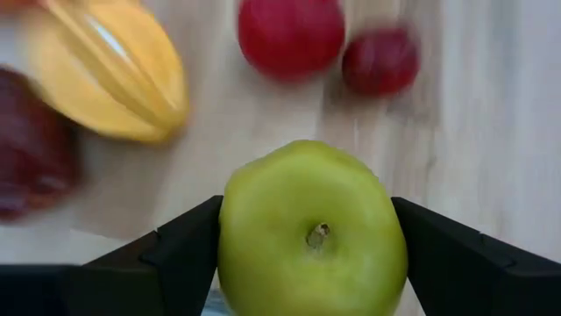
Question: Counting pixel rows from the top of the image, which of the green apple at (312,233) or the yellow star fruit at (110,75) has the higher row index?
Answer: The green apple.

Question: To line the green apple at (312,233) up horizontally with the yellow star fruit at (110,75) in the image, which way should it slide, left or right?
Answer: Left.

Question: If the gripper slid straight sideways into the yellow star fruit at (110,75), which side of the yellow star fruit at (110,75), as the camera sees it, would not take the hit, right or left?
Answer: Left.

